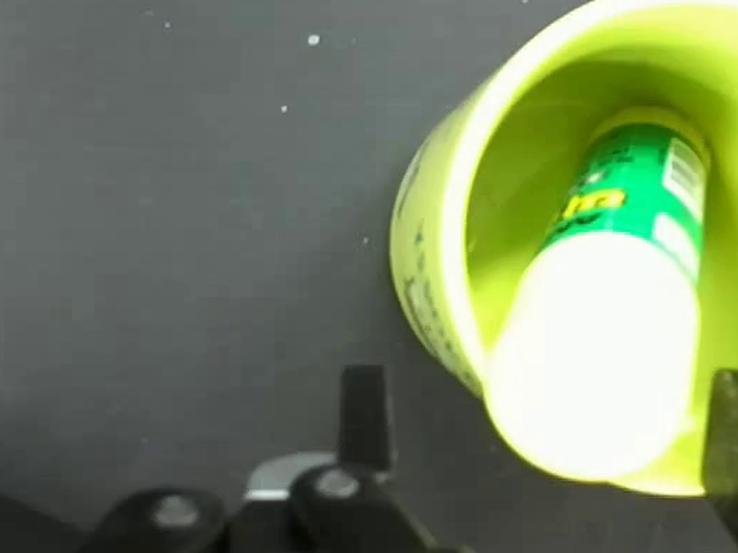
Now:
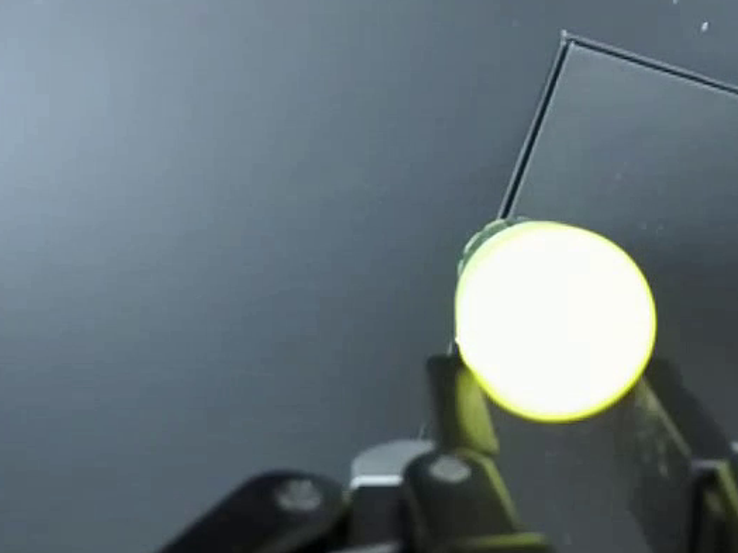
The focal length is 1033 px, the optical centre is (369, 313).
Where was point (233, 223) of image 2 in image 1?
out of view
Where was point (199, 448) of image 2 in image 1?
out of view
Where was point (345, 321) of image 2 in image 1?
out of view
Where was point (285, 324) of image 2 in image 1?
out of view
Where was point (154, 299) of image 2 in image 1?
out of view
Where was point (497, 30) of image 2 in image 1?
out of view
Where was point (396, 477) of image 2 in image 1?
on the gripper
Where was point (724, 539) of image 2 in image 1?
on the gripper
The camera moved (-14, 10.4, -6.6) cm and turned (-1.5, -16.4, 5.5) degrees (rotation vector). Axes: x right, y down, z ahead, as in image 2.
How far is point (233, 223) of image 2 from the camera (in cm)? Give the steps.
In image 1: out of view, so can't triangulate
Depth by eye ≈ 38.2 cm
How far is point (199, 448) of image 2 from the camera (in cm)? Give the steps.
In image 1: out of view, so can't triangulate
Depth by eye ≈ 39.5 cm
